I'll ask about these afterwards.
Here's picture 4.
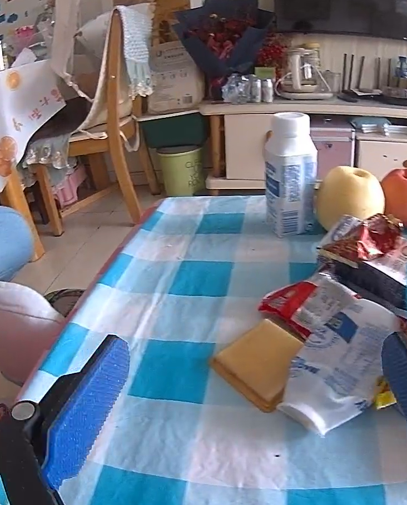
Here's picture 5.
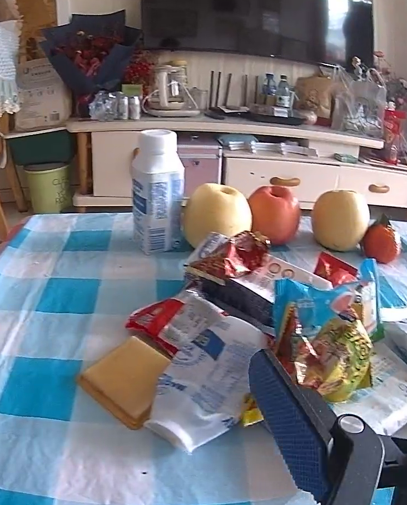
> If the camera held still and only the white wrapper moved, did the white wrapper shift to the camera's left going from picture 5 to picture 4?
No.
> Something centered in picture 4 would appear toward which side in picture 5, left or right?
Left.
